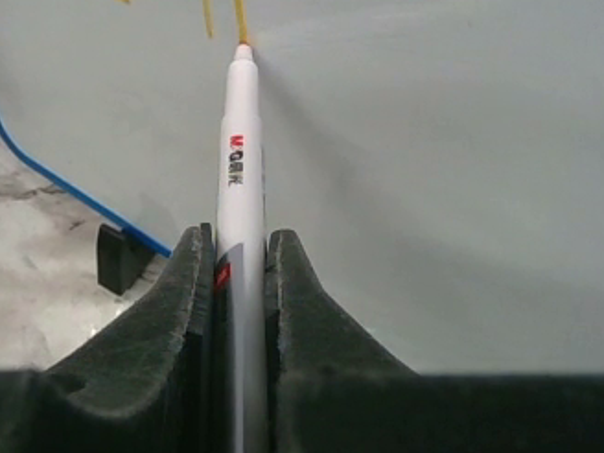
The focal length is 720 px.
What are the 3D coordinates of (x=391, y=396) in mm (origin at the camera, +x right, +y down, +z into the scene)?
(4, 8, 35)

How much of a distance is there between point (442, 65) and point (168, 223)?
0.514 ft

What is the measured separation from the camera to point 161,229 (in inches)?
11.29

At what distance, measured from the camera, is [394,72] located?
0.159m

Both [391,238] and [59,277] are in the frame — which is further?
[59,277]

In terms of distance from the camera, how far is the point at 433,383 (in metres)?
0.035

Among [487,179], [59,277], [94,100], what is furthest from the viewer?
[59,277]

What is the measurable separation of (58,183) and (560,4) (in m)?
0.256

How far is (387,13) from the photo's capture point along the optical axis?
0.150m

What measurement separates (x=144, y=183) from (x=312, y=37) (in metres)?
0.124

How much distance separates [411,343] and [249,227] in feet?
0.341

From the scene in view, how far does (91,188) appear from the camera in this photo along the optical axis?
30.4cm

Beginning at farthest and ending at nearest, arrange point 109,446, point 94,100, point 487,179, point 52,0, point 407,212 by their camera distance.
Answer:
point 94,100
point 52,0
point 407,212
point 487,179
point 109,446

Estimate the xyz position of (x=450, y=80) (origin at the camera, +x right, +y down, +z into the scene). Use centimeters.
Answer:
(3.1, -3.1, 15.1)

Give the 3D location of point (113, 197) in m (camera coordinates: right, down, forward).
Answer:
(-0.078, -0.012, 0.297)

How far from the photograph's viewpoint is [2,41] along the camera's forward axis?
0.268 meters

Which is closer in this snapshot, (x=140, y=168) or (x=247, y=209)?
(x=247, y=209)

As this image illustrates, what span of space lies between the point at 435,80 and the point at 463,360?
0.096 meters

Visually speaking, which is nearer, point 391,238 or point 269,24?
point 269,24

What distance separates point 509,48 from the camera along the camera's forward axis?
0.454 feet

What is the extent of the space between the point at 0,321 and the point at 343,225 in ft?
0.630

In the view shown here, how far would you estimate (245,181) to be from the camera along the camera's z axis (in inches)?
5.86

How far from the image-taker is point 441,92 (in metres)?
0.155
